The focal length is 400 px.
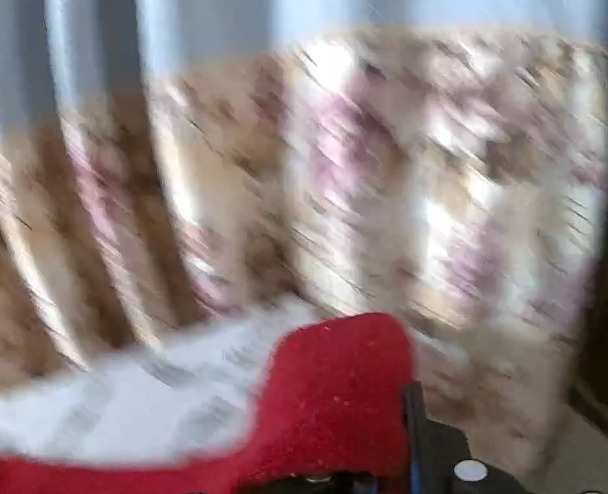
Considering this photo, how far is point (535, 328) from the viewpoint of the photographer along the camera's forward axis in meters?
0.410

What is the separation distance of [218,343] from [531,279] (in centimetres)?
34.1

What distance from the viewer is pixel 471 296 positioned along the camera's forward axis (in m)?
0.408

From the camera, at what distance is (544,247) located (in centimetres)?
36.9

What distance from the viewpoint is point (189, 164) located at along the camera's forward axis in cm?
42.0

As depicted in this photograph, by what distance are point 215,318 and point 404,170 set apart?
30.3 cm

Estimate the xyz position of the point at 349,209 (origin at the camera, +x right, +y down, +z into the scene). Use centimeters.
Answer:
(4.2, -3.5, 37.4)

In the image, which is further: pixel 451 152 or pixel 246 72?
pixel 246 72

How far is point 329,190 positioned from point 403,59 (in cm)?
14.8

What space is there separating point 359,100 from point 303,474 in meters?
0.320

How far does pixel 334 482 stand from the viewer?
0.240 feet

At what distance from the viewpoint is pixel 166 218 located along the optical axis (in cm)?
46.1

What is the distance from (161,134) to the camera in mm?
409

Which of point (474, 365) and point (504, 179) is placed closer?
point (504, 179)

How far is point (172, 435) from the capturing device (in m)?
0.282

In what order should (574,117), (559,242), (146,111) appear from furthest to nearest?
(146,111)
(559,242)
(574,117)

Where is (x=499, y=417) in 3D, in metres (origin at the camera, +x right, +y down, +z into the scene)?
(0.276, 0.247, 0.487)

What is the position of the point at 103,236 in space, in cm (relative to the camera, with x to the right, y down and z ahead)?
(-23.3, -1.8, 41.9)

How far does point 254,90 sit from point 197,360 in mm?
316

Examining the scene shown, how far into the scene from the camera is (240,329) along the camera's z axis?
1.287 feet

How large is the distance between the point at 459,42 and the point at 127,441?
46.7 cm

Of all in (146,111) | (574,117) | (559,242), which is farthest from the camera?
(146,111)
